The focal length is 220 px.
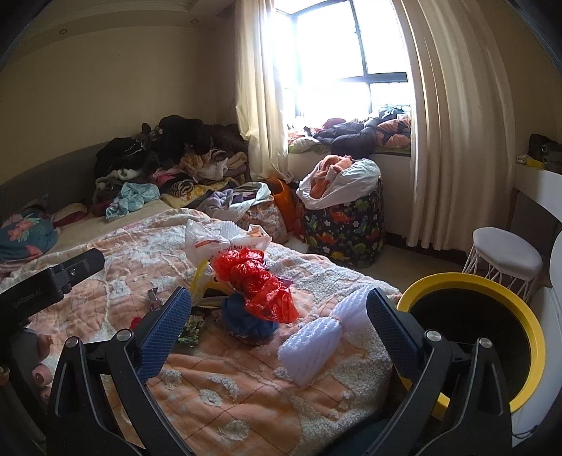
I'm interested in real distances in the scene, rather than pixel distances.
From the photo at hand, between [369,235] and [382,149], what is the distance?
60.2 centimetres

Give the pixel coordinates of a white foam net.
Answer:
[323, 340]

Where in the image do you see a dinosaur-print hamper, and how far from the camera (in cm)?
[344,225], 112.3 cm

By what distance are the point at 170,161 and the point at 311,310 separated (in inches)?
64.59

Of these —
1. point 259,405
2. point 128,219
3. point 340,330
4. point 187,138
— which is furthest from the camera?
point 187,138

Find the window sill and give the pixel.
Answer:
(396, 151)

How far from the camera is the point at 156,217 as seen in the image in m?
0.733

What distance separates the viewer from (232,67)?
184.7cm

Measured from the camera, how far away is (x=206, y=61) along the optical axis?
2.058 metres

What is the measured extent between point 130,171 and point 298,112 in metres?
1.966

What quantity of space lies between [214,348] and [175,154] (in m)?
1.656

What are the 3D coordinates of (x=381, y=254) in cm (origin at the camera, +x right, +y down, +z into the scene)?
(67.2, 16.1, 130.8)

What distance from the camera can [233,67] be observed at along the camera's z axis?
1.771m

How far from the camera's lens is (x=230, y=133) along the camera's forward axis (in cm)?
184.5

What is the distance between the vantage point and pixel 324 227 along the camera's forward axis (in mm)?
1216

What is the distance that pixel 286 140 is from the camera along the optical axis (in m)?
1.681

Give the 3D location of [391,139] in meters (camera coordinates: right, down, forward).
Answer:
(0.725, -0.587, 1.168)

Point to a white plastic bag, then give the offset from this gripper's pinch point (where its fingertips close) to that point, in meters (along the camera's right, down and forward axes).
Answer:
(217, 242), offset (-0.103, -0.017, 0.215)

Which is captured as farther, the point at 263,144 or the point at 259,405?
the point at 263,144

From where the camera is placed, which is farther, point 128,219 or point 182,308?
point 128,219

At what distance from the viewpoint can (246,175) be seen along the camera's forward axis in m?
1.891

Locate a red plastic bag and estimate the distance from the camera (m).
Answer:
(259, 281), 0.258 m

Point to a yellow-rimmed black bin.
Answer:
(492,337)
